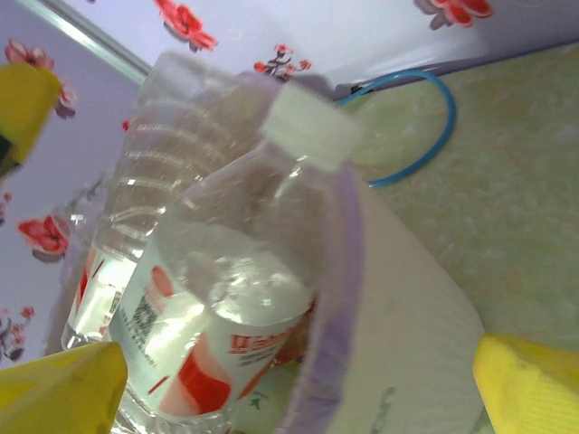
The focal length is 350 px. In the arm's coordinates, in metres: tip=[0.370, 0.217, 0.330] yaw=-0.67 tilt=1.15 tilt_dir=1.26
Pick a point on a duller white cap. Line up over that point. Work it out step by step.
Duller white cap: pixel (304, 122)
Spot straight below the gripper: (534, 416)
Error right in the image: about 0.013 m (measured in the arm's xy plane; from this camera angle, the point appears left of the landing spot)
Error up in the image: about 0.073 m
Image right, in the arm's axes = (cos(yaw), sin(yaw)) = (cos(-0.67), sin(-0.67)) = (0.784, -0.621)
Image up, in the arm's axes = (-sin(yaw), cos(yaw)) = (0.621, 0.784)
Move = error right * image right + error up * image up = 0.013 * (0.784, -0.621) + 0.073 * (0.621, 0.784) = (0.056, 0.049) m
New position = tip + move = (0.370, 0.217) + (0.056, 0.049) = (0.426, 0.266) m
Length of the move = sqrt(0.056^2 + 0.049^2) = 0.074 m
Lined up to begin with (within 0.02 m)? 0.074 >= 0.02, so no
